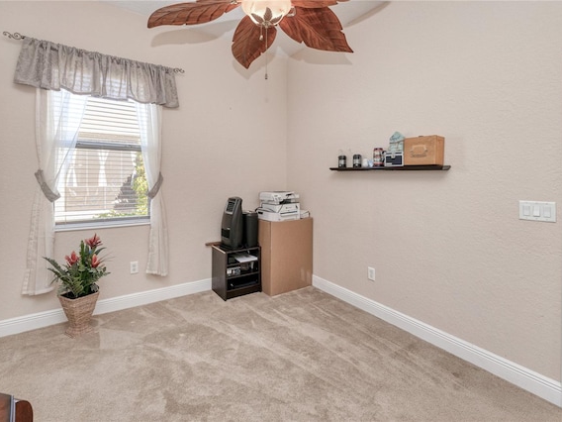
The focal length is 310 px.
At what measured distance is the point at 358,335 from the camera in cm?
256

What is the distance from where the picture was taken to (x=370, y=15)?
288 centimetres

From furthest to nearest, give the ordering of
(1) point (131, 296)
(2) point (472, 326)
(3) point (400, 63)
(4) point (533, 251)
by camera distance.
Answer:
(1) point (131, 296)
(3) point (400, 63)
(2) point (472, 326)
(4) point (533, 251)

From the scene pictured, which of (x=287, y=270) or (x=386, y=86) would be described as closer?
(x=386, y=86)

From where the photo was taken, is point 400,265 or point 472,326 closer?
point 472,326

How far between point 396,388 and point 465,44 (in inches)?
93.2

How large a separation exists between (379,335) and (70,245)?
283 cm

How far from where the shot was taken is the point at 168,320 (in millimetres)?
2862

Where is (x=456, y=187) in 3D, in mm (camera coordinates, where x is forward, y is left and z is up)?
(2242, -1292, 170)

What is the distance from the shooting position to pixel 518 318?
1931 mm

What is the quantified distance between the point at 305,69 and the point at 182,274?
109 inches

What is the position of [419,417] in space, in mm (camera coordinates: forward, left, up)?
(1670, -754, -1126)

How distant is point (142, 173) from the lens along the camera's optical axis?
3.17 meters

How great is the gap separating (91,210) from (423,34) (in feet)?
10.7

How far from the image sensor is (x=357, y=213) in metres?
3.10

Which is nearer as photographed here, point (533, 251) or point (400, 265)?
point (533, 251)

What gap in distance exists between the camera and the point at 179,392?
1.89m

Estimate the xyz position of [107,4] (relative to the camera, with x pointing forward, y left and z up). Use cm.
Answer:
(291, 160, 191)

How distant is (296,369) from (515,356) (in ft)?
4.67

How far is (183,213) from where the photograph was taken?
3.40 meters

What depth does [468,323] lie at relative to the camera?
221 cm

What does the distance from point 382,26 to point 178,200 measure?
2607mm

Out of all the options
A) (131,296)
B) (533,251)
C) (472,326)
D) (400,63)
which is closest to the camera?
(533,251)
